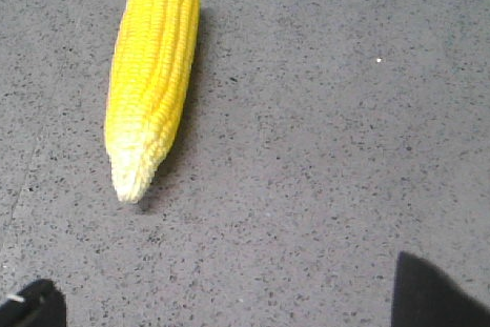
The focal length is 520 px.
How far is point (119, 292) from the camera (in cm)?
27.3
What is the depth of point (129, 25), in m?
0.33
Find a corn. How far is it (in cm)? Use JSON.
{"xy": [152, 59], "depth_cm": 31.1}
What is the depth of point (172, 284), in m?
0.28
